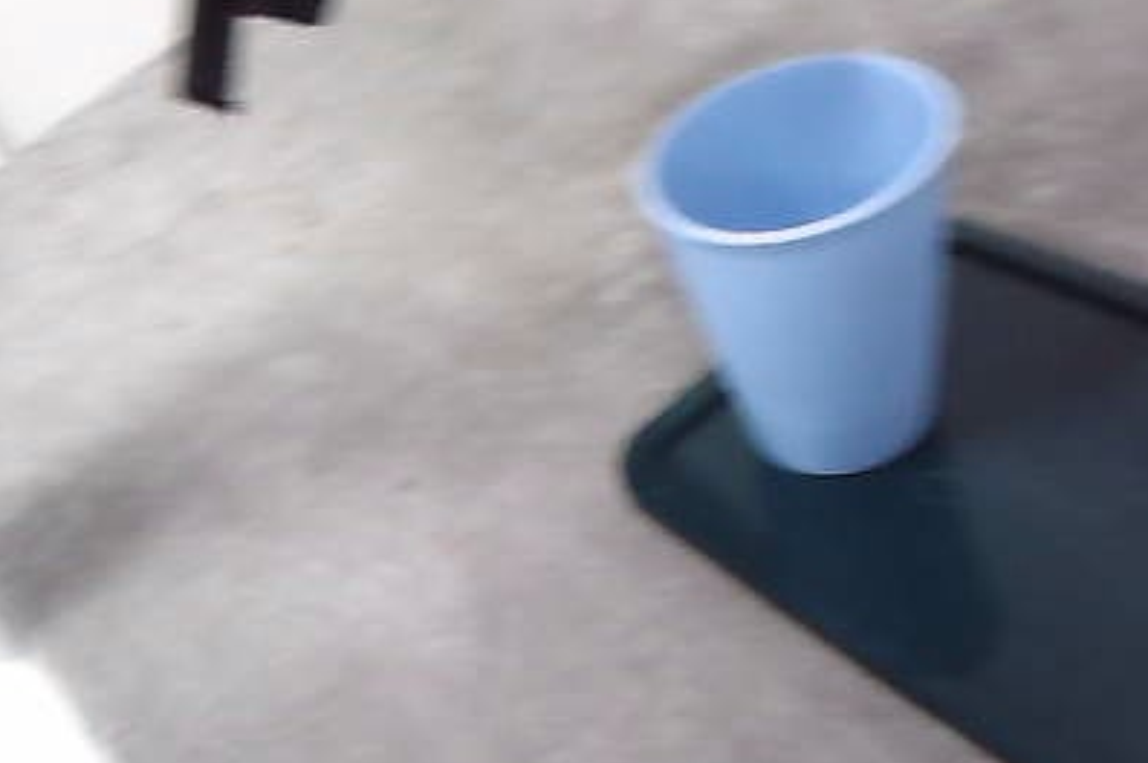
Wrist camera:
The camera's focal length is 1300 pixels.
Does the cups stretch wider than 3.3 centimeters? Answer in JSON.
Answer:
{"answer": true}
